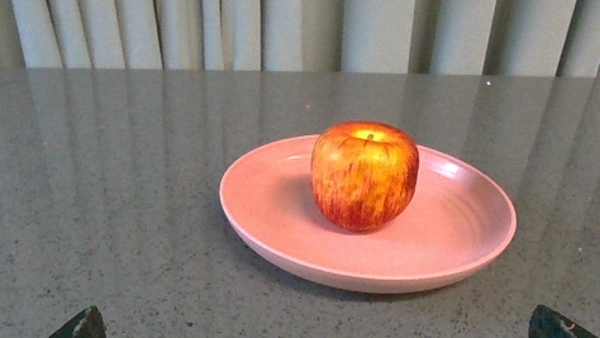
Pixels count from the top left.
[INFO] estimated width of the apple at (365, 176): 2.6 inches
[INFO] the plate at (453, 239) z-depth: 13.0 inches
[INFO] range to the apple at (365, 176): 11.9 inches
